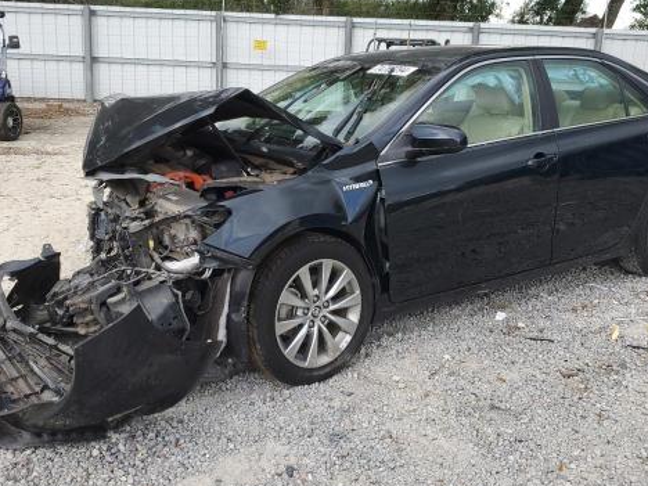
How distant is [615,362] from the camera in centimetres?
397

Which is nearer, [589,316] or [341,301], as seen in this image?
[341,301]

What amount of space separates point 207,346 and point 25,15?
1536cm

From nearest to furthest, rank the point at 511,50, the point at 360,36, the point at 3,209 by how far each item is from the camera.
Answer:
the point at 511,50 < the point at 3,209 < the point at 360,36

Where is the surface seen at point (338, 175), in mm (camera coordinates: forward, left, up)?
(3627, -74, 344)

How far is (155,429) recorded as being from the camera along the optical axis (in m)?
3.22

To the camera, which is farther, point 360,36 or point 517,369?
point 360,36

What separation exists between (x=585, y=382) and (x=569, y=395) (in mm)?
188

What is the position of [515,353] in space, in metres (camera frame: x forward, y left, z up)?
(4.05, -1.08, -0.63)

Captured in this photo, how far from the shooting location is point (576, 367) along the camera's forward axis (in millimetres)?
3901

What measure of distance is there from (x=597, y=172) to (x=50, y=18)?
14.7 m

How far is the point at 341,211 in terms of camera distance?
355 centimetres

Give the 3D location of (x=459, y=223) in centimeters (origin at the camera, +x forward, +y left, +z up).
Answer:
(395, -75, 11)

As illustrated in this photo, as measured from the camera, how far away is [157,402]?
120 inches

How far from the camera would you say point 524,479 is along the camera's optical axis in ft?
9.54

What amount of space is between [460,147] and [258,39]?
1336 centimetres

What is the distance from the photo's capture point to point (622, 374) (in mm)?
3818

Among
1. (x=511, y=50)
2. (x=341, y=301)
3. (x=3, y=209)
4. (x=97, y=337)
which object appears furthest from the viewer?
(x=3, y=209)

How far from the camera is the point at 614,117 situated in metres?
4.74

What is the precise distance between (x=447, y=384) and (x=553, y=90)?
6.60ft

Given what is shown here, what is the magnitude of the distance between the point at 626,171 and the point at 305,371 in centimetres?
260

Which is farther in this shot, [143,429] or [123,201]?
[123,201]

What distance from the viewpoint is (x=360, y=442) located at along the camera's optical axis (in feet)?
10.4
